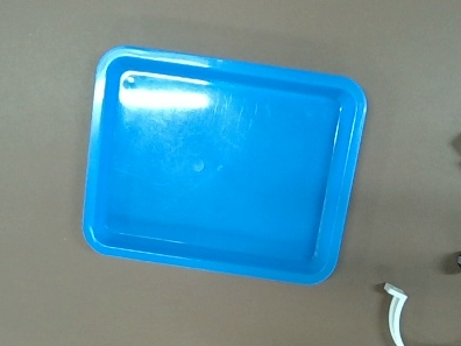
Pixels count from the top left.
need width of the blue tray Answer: 13.1 inches
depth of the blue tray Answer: 23.3 inches
